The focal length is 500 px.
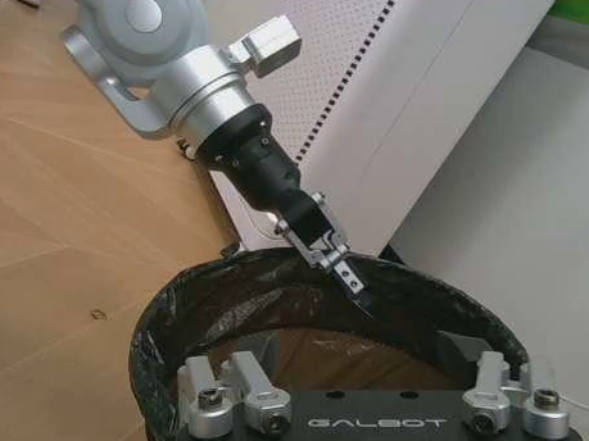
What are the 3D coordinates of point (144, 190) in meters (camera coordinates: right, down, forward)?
(-0.311, -0.062, 1.077)

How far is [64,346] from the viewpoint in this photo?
0.618 metres

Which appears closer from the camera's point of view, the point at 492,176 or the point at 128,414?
the point at 128,414

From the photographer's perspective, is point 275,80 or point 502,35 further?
point 275,80

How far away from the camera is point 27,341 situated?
1.967 feet

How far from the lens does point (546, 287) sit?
0.998m

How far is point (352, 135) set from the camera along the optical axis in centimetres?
87.4

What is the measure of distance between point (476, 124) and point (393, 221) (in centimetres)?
44.5

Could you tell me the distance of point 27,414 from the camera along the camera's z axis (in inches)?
20.51

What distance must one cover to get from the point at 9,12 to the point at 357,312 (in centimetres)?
169.5

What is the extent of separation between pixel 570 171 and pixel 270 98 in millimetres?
653

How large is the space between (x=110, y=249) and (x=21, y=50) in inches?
33.88

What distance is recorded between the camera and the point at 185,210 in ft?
3.572

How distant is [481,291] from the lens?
1123 mm

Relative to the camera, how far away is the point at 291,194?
0.381 meters

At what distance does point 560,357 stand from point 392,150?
0.520 metres

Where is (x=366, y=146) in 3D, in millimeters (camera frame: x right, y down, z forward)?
(129, -132, 899)

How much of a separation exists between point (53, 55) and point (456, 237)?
1.242 meters

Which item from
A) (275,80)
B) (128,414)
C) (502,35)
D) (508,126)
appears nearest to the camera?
(128,414)

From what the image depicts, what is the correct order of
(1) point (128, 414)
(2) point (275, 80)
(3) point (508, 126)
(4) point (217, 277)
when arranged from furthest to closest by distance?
(3) point (508, 126)
(2) point (275, 80)
(1) point (128, 414)
(4) point (217, 277)

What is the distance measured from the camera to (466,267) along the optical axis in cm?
118.2

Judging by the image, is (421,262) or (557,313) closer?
(557,313)

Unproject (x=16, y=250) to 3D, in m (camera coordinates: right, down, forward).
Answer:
(-0.384, 0.042, 0.723)
